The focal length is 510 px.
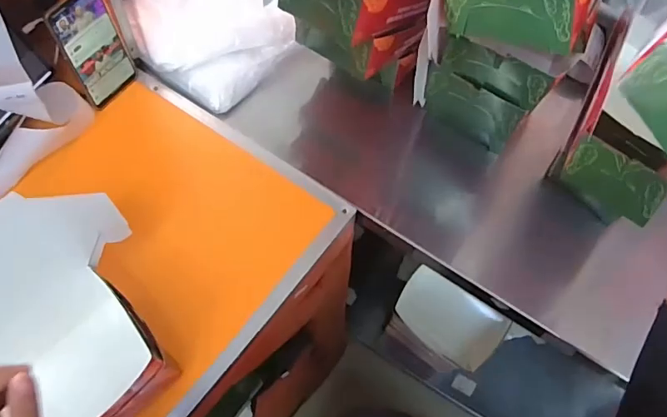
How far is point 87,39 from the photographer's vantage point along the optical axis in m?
0.545

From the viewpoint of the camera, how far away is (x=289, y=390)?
116.6cm

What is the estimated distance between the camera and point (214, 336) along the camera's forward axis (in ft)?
1.617

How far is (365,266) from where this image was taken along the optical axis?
4.194 feet

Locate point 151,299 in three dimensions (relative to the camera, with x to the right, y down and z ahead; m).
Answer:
(-0.190, 0.097, 0.510)

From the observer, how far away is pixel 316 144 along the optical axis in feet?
2.611

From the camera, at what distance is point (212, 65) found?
642mm

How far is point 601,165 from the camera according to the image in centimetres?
46.7

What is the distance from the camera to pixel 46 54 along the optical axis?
1.932 feet

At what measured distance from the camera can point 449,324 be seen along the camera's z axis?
0.816 meters

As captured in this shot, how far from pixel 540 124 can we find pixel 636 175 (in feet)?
0.630

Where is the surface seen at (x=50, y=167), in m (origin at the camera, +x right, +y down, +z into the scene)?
(-0.361, -0.049, 0.583)

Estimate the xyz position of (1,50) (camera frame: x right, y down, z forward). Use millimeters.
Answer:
(-346, -162, 434)
